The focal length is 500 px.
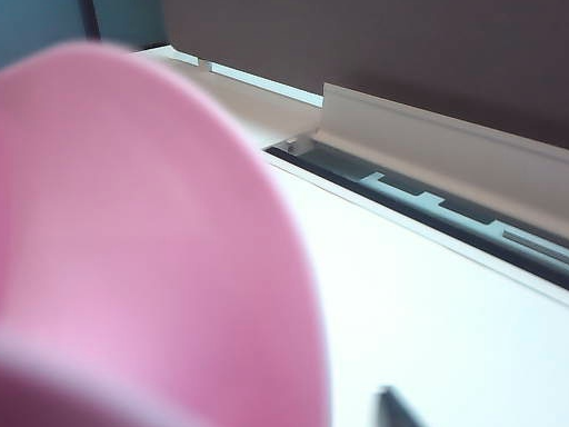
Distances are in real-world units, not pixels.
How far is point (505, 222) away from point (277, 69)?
0.380 meters

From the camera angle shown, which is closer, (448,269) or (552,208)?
(448,269)

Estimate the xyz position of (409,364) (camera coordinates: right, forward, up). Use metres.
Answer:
(0.074, 0.304, -0.090)

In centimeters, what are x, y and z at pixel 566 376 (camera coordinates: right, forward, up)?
(16.1, 29.4, -9.3)

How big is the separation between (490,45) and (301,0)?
0.796 feet

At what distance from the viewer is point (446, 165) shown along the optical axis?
19.85 inches

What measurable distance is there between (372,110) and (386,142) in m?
0.038

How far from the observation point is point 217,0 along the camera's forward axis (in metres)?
0.724

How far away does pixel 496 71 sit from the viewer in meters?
0.464

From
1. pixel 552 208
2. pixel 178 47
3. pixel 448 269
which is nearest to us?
pixel 448 269

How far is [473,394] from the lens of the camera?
0.933ft

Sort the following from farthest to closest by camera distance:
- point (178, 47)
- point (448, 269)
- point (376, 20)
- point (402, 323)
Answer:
1. point (178, 47)
2. point (376, 20)
3. point (448, 269)
4. point (402, 323)

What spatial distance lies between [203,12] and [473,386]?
0.662 meters

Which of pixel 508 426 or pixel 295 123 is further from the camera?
pixel 295 123

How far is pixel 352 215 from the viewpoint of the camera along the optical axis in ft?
1.488

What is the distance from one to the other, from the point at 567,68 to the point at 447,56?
0.110m

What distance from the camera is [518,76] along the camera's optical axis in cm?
45.0

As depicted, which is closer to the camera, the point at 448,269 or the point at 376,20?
the point at 448,269

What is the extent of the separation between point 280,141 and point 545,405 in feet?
1.305

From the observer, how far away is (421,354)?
0.311 m

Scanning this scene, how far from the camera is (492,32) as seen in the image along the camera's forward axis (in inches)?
17.74

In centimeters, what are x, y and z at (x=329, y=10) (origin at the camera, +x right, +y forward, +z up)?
(5.1, 57.7, 23.2)

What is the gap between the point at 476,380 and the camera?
29.3 centimetres
